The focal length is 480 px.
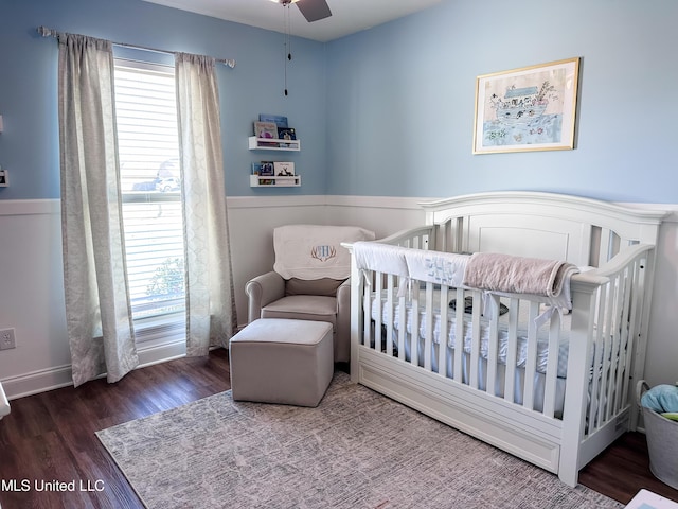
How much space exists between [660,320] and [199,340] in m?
2.86

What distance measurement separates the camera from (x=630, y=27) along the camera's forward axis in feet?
7.73

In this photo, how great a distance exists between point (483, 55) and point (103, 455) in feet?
10.1

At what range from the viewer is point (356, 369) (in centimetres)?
302

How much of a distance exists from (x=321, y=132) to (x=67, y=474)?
10.2 feet

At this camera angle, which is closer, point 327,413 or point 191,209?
point 327,413

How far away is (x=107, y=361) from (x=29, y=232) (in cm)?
91

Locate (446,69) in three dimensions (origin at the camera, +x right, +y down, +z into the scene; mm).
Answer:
(725, -1246, 3225)

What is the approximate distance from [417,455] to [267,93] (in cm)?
289

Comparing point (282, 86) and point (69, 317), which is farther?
point (282, 86)

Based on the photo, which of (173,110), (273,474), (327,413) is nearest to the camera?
(273,474)

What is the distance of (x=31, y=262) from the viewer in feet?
9.46

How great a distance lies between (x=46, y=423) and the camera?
258 centimetres

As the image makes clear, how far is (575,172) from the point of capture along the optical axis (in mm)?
2627

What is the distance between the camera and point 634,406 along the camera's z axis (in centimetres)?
245

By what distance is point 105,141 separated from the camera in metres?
2.97

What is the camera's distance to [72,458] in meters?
2.25

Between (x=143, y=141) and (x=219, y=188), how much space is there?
588 mm

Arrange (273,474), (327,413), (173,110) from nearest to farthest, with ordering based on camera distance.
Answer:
(273,474), (327,413), (173,110)

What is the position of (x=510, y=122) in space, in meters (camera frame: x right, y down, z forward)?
(1.03, -0.80, 2.89)

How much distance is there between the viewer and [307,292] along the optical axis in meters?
3.58

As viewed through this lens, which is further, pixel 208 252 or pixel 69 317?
pixel 208 252

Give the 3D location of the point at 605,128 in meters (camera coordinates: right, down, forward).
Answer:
(1.38, -0.65, 2.49)
